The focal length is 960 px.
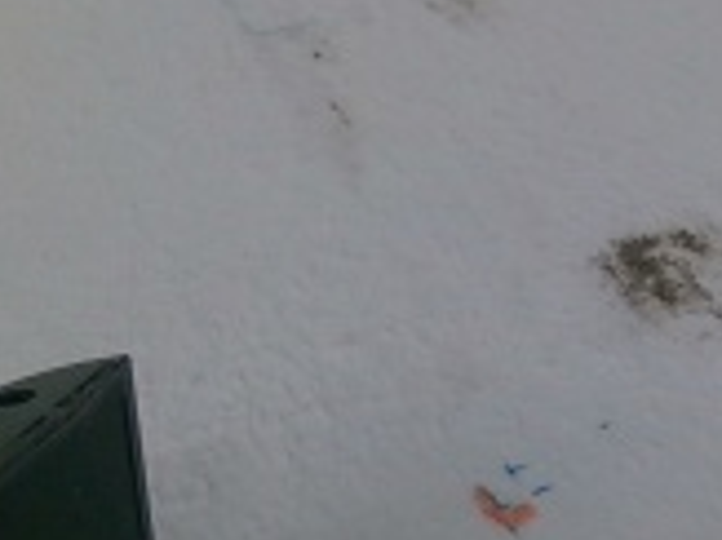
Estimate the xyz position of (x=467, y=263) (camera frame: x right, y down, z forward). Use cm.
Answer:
(1.8, -0.1, 16.1)

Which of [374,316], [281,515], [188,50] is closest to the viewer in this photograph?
[281,515]

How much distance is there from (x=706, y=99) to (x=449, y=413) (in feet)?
0.307

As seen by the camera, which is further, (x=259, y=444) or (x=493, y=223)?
(x=493, y=223)

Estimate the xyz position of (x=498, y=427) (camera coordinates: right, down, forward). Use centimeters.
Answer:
(2.1, 2.4, 14.2)

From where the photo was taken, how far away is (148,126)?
176 mm

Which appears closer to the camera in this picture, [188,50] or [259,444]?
[259,444]

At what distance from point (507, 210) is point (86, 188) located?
70 millimetres

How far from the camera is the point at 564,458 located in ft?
0.458

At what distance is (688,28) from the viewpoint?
0.673 feet

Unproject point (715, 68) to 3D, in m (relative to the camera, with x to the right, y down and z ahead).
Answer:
(0.075, -0.043, 0.197)

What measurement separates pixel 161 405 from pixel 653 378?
2.96 inches

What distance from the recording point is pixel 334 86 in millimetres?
185

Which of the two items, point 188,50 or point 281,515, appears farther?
point 188,50

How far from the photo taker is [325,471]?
13.7 cm

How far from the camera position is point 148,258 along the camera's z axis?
15.8 cm

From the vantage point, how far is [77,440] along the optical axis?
3.30 inches

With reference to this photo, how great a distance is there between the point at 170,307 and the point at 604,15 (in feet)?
0.374

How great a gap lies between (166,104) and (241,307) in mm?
46

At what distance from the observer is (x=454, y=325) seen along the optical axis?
0.504 feet

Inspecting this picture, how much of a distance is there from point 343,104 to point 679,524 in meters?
0.097

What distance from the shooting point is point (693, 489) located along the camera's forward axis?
0.137 meters

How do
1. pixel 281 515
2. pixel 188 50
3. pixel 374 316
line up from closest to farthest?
pixel 281 515 → pixel 374 316 → pixel 188 50
